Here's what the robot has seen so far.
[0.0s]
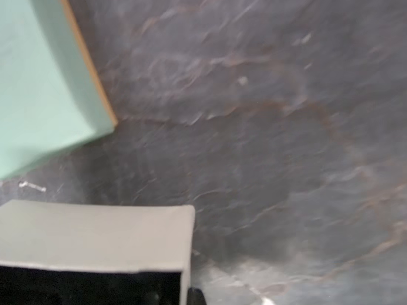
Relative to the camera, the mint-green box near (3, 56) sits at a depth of 0.085 metres.
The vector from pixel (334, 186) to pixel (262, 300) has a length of 0.061 metres.
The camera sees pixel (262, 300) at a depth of 0.121 metres.
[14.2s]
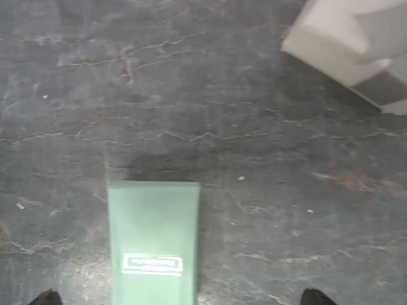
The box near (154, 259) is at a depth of 0.132 metres.
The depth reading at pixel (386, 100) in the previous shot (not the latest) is 0.106 metres.
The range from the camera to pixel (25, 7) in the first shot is 0.081 metres.
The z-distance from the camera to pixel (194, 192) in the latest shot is 0.131 metres.
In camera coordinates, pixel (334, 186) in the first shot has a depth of 0.112 metres.
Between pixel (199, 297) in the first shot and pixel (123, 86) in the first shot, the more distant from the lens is pixel (123, 86) in the first shot.
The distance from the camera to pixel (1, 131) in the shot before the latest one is 0.089 metres.
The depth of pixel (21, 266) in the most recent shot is 0.161 metres.
